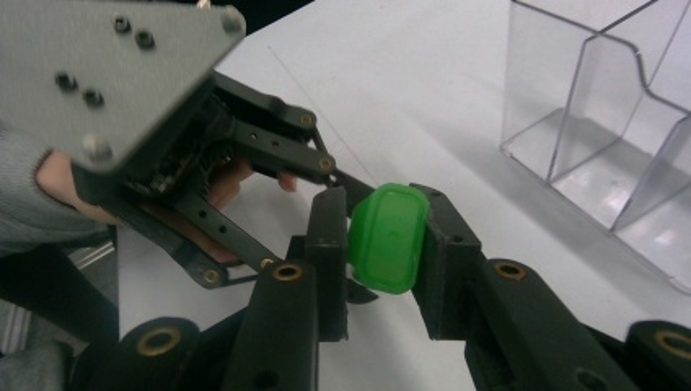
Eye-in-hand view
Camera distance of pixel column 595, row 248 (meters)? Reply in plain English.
Relative to the camera, pixel column 595, row 248 sits at a depth of 0.182 m.
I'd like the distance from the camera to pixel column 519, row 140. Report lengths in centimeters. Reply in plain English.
From the lens, pixel column 519, row 140 is about 21.5 cm away.
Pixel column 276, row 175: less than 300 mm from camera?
Yes
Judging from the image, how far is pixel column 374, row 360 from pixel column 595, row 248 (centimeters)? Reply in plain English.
A straight line from pixel column 374, row 360 to pixel column 595, row 248 would be 12.8 cm long.
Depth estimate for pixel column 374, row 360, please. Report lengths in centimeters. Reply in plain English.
Looking through the camera, pixel column 374, row 360 is about 17.9 cm away.
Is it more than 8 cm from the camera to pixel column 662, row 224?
Yes
